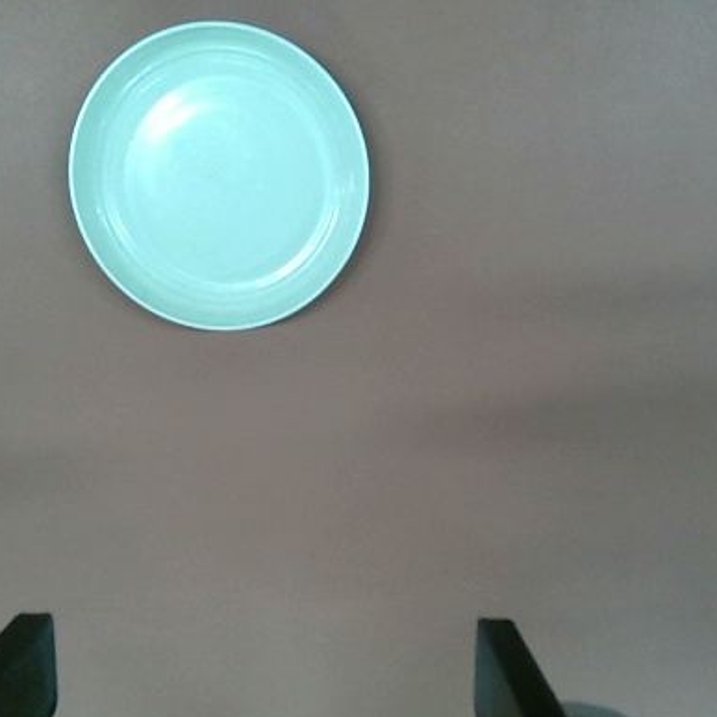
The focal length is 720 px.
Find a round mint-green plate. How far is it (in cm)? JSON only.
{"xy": [217, 158], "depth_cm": 48.9}
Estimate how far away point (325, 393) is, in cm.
54.5
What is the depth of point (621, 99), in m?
0.485
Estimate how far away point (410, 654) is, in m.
0.617
